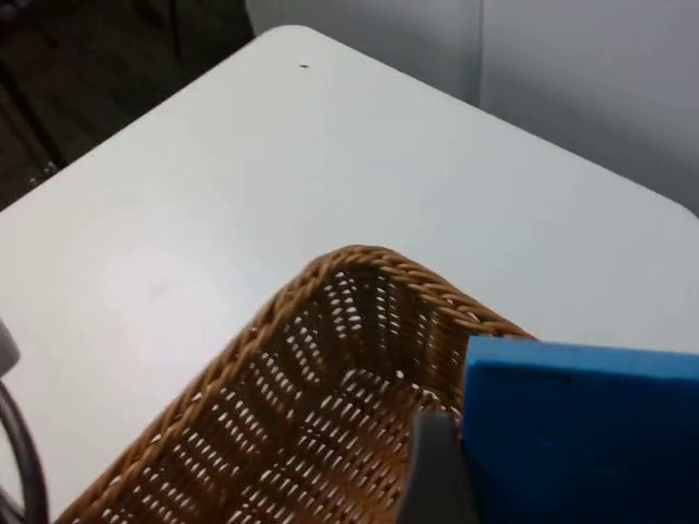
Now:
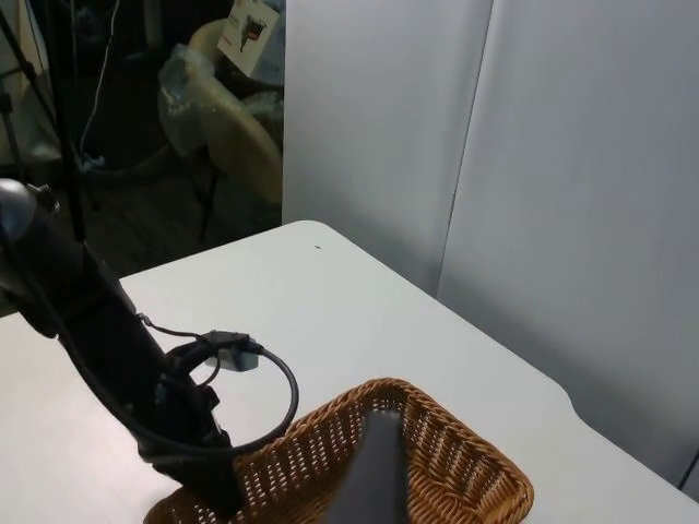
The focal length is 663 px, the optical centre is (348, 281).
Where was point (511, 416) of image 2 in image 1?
[618, 276]
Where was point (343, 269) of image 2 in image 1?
[343, 92]
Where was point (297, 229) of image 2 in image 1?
[270, 44]
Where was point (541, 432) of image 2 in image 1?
[665, 293]
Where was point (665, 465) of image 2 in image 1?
out of view
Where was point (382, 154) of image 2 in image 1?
out of view
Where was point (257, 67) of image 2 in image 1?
out of view
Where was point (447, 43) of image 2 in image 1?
out of view
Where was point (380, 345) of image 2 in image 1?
[415, 203]
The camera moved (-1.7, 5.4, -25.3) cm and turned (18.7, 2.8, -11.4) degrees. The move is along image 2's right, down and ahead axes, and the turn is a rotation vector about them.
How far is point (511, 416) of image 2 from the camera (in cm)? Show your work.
Match in image 1: (618, 276)
Lens distortion: small
Corrected for the turn = (618, 276) rotated by (-18.7, -2.8, 11.4) degrees = (570, 551)
Parallax in y = 551 - 416 = 135 px
Pixels from centre = 551 - 281 = 270 px
Depth = (focal length × move down - pixels from centre × move ahead) / parallax = (663 × 5.4 - 270 × (-25.3)) / 135 = (3580.2 - (-6831)) / 135 = 10411.2 / 135 = 77.1 cm
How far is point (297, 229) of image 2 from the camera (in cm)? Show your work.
Match in image 1: (270, 44)
Lens distortion: small
Corrected for the turn = (270, 44) rotated by (-18.7, -2.8, 11.4) degrees = (268, 255)
Parallax in x = 268 - 297 = -29 px
Pixels from centre = 268 - 348 = -80 px
Depth = (focal length × move right - pixels from centre × move ahead) / parallax = (663 × (-1.7) - (-80) × (-25.3)) / (-29) = (-1127.1 - 2024) / (-29) = -3151.1 / (-29) = 108.7 cm
